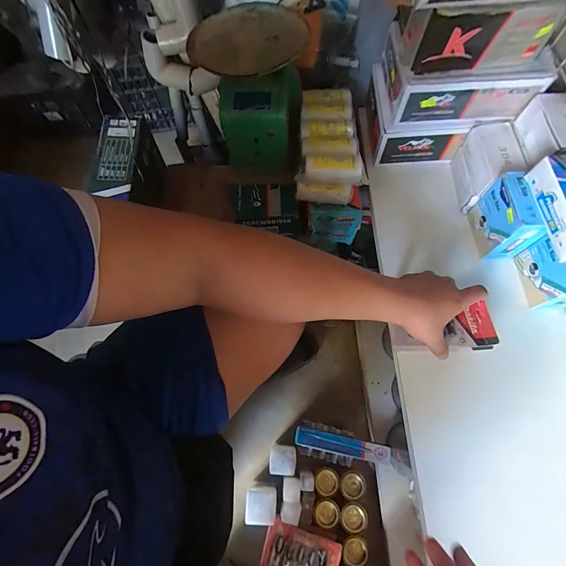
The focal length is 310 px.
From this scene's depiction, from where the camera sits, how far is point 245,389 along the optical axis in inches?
17.14

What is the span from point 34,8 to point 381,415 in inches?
37.29

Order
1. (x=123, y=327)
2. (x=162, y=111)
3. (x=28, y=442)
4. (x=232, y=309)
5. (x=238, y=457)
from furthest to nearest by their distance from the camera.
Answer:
(x=162, y=111), (x=238, y=457), (x=123, y=327), (x=232, y=309), (x=28, y=442)

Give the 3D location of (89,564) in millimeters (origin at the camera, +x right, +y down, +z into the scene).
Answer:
(-133, 194, 210)

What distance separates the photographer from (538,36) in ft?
1.393

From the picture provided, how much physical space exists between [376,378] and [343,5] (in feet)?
2.505

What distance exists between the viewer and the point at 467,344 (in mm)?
441

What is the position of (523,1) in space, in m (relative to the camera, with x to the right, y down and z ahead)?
(0.294, -0.346, 0.374)

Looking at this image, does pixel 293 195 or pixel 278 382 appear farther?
pixel 278 382

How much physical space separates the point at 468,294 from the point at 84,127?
134.1 cm

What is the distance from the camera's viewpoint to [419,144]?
55.8 centimetres

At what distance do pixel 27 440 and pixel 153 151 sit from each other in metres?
0.675

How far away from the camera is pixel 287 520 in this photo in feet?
1.993

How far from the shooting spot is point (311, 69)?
57.2 centimetres

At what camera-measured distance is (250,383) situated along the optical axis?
1.404 ft

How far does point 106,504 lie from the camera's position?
0.237 metres

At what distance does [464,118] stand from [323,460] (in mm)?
729

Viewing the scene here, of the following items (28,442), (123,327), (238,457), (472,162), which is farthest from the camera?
(238,457)

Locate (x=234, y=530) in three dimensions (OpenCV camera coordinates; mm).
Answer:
(-104, 534, 657)

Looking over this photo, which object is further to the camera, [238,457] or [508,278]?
[238,457]

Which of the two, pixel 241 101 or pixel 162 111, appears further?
pixel 162 111

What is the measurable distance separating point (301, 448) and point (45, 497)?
0.582 meters

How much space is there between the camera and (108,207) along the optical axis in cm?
23.8
